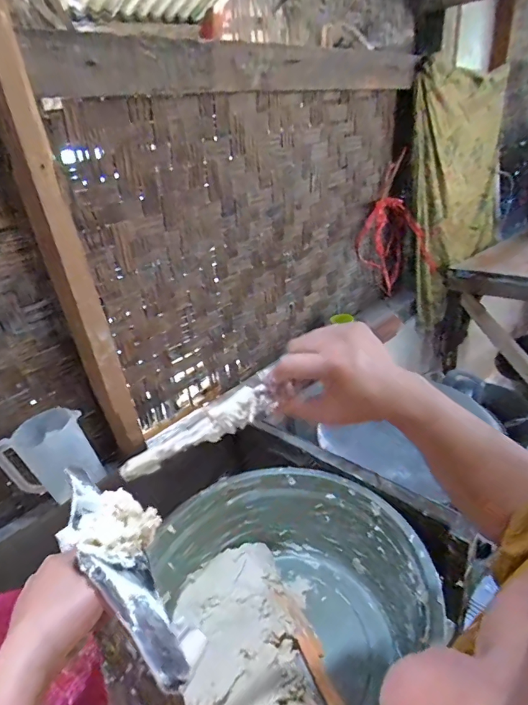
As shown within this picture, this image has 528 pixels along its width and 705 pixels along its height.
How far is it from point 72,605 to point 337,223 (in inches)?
46.92

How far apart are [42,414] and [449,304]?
1.38 meters

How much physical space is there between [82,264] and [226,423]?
1.581 feet

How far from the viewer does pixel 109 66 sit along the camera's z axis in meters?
0.68

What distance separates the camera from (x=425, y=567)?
0.53 meters

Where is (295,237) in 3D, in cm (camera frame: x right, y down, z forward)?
(9.1, -33.4, 118.5)

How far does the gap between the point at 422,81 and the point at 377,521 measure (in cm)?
131.6

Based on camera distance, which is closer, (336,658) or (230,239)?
(336,658)

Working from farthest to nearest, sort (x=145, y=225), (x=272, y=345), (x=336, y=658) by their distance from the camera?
1. (x=272, y=345)
2. (x=145, y=225)
3. (x=336, y=658)

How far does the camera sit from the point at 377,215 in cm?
140.7

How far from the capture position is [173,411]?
1.05 metres

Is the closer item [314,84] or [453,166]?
[314,84]

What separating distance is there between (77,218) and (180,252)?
23.6 cm

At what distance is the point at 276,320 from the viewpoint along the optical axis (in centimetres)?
123.3

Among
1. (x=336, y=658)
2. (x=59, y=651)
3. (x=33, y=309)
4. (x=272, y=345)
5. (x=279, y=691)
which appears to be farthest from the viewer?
(x=272, y=345)

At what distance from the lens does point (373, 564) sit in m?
0.66

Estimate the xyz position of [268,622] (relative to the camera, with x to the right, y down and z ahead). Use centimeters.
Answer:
(0.6, 40.0, 60.8)

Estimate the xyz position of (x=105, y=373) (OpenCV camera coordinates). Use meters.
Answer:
(-0.297, 0.039, 0.765)

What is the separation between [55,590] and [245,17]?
1162 mm

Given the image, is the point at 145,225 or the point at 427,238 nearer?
the point at 145,225

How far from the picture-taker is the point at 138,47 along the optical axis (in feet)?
2.28

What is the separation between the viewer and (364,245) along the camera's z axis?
1399 mm

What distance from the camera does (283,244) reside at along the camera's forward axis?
3.801 ft
